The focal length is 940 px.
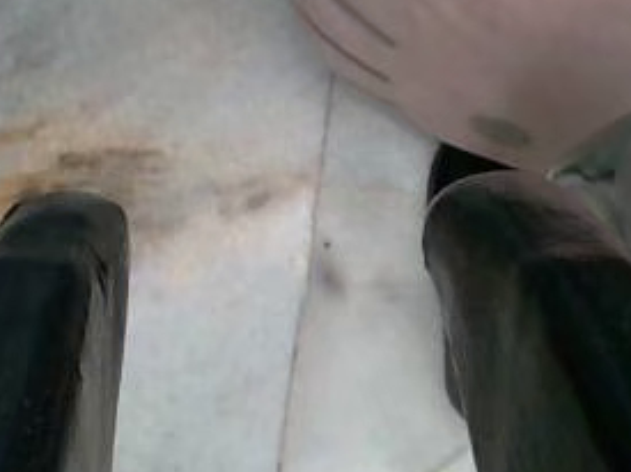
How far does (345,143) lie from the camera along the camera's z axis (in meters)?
0.584

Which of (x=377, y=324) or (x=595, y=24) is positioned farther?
(x=377, y=324)

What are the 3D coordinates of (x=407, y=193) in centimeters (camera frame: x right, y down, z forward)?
(5.5, -2.7, 57.8)

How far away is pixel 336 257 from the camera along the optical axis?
57.7 centimetres

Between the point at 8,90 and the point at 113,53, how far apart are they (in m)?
0.074

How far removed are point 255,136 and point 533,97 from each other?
21.7 cm

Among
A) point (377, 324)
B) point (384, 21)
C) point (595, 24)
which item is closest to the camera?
point (595, 24)

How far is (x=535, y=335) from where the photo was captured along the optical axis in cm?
7.2

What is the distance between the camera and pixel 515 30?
364 mm

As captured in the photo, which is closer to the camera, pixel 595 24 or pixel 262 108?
pixel 595 24

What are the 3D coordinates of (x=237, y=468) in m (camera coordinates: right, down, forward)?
(-0.049, 0.141, 0.579)

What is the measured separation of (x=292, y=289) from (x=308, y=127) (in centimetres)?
10.3

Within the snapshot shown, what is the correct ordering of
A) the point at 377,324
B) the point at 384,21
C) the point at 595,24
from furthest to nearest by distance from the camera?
the point at 377,324 > the point at 384,21 > the point at 595,24

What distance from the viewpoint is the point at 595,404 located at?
2.53 inches

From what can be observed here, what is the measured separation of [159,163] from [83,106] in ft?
0.205

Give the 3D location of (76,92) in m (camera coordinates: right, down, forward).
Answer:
(-0.153, -0.092, 0.585)

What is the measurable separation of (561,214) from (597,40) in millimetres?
289

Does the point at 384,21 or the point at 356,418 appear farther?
the point at 356,418

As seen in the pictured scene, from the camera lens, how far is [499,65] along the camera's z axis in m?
0.394

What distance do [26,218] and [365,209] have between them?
1.644ft

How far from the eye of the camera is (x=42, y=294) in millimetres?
69

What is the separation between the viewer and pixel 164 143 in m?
0.581

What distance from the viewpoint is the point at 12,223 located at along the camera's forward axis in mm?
82
